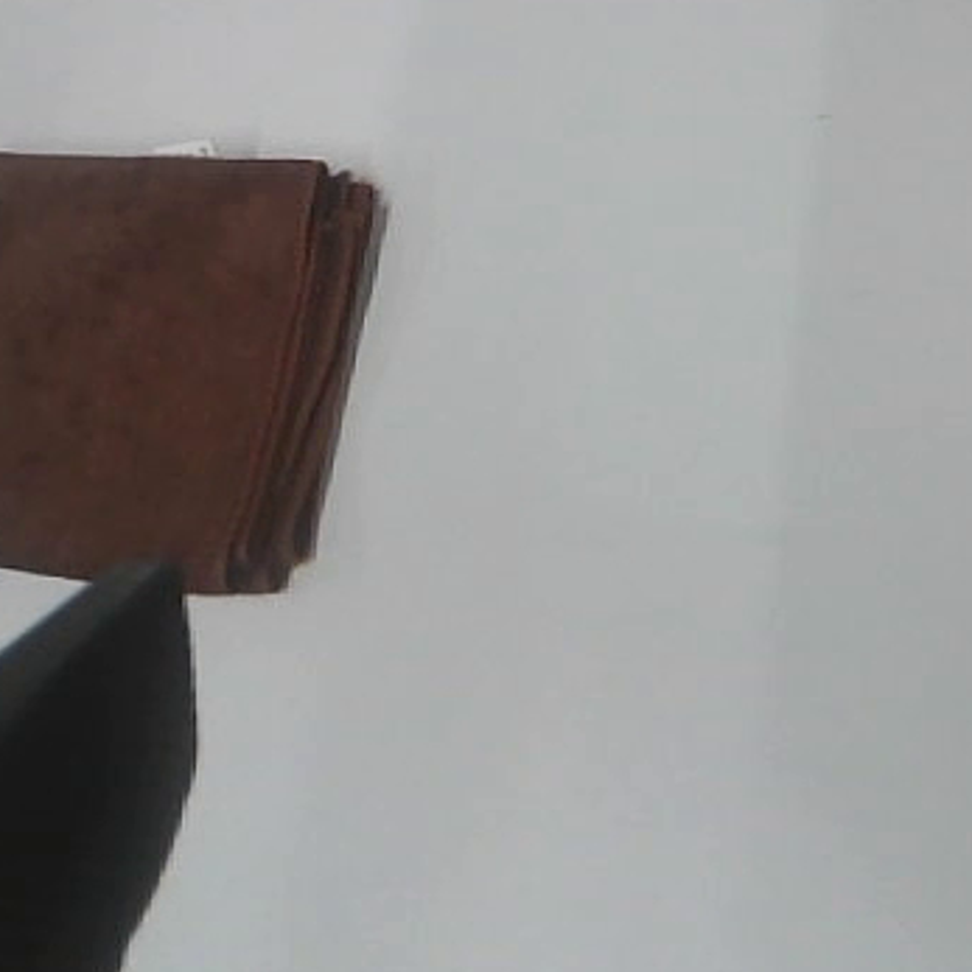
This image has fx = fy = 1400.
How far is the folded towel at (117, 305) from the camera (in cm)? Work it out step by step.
Physical size: about 15.1 cm
Edges: (69, 577), (143, 158)
Size in pixels = sqrt((143 - 69)^2 + (577 - 158)^2) = 425 px
Depth = focal length * physical size / size in pixels = 1400 * 15.1 / 425 = 49.7 cm
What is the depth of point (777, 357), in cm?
46.0
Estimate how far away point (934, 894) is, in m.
0.39
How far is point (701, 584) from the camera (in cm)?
43.6
